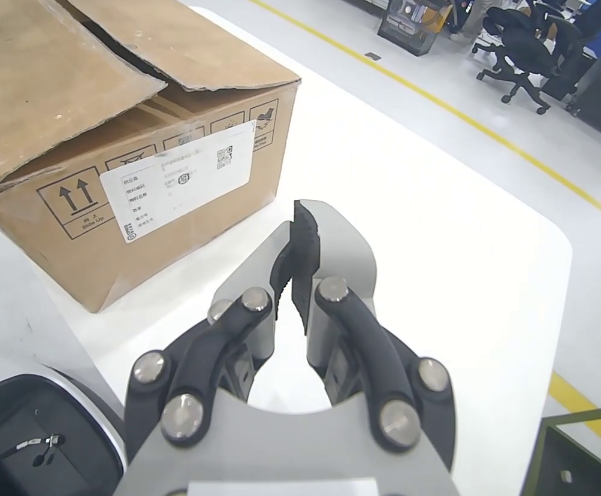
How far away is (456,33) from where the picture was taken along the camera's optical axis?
2.904m

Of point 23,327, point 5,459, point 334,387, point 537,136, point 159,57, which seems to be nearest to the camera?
point 334,387

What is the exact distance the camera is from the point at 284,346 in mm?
289

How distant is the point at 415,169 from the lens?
479 mm

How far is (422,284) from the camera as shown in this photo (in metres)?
0.360

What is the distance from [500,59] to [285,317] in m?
3.217

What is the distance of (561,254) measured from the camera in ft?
1.452

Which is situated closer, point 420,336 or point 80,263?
point 80,263

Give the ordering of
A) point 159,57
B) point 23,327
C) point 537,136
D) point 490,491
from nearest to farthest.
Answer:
1. point 159,57
2. point 490,491
3. point 23,327
4. point 537,136

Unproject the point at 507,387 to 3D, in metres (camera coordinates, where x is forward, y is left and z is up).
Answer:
(0.313, -0.224, -0.153)

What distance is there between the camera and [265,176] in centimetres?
31.1

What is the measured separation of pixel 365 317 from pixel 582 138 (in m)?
3.383

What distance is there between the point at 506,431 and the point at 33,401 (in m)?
0.726

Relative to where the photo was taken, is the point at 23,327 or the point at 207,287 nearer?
the point at 207,287

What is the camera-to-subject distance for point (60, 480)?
17.91 inches

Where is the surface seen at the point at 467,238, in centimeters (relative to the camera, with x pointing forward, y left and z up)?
(41.7, -24.2, 1.2)

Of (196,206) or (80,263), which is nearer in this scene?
(80,263)

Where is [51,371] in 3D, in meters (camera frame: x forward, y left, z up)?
(0.508, 0.455, -0.226)

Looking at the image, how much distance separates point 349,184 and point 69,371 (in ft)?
2.765

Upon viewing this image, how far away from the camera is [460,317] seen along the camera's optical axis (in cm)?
34.7

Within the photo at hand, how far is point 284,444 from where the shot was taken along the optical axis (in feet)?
0.187

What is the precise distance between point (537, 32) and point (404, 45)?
1189 millimetres

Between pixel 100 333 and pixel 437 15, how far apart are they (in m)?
3.096
